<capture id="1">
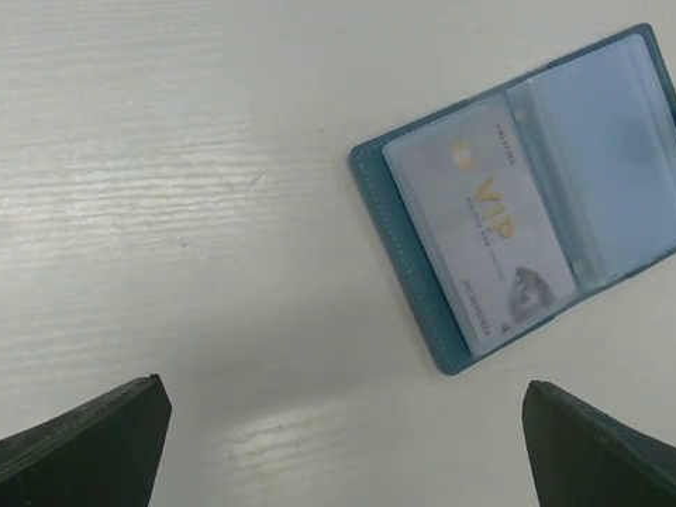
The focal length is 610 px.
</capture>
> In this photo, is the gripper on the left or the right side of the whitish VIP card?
Left
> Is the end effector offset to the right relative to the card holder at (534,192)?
No
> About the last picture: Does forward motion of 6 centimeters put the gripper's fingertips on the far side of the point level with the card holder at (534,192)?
No
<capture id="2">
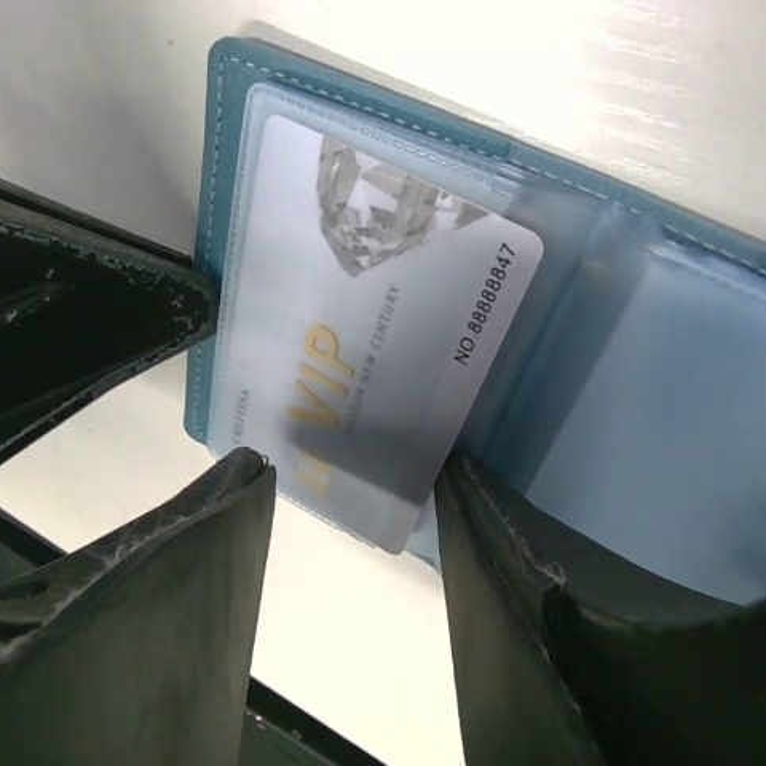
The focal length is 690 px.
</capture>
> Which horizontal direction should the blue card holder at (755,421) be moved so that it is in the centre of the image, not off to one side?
Left
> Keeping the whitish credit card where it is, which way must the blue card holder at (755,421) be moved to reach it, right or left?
Left
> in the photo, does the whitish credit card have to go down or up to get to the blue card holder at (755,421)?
Down
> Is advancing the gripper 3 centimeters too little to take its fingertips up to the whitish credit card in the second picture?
No
